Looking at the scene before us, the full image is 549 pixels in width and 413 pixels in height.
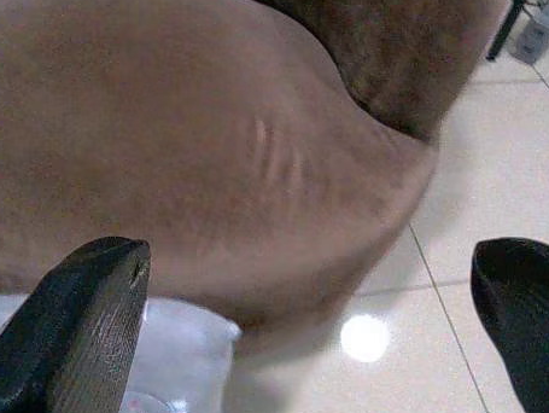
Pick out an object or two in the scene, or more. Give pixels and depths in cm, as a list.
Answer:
- grey pillow (159, 412): 42.9 cm

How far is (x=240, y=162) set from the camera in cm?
52.7

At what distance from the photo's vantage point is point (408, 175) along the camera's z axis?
1.950ft

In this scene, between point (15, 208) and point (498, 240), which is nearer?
point (498, 240)

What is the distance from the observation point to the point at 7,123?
0.513 metres

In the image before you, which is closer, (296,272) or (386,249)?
(296,272)

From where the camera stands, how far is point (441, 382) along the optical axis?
0.807 metres

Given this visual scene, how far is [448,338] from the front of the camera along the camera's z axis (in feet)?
2.802

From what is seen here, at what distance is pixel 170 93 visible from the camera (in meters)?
0.567

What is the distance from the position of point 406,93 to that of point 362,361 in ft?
1.512

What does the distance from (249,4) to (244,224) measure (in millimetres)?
401

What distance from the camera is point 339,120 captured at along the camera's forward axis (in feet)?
1.991

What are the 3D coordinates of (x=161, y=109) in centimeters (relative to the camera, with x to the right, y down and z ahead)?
(-12.9, -10.9, 54.9)

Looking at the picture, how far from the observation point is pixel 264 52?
65.6cm

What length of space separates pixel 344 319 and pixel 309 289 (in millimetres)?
323

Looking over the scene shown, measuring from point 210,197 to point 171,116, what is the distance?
0.369 ft

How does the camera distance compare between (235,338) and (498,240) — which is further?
(235,338)

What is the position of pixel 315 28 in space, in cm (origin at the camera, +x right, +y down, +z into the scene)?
(5.7, -25.5, 70.3)
